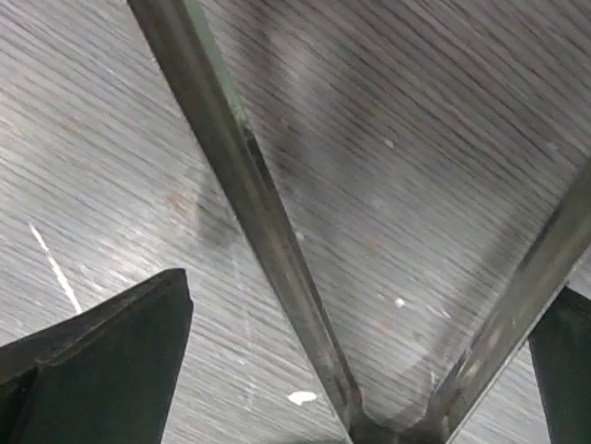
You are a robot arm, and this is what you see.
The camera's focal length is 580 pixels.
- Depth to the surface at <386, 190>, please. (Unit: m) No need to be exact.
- 0.14 meters
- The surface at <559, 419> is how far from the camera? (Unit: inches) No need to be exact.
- 5 inches
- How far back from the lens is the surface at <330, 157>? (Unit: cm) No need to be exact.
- 13 centimeters
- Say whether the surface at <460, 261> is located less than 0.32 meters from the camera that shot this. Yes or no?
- yes
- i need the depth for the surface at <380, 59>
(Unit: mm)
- 117 millimeters
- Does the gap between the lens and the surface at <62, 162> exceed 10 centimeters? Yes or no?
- yes
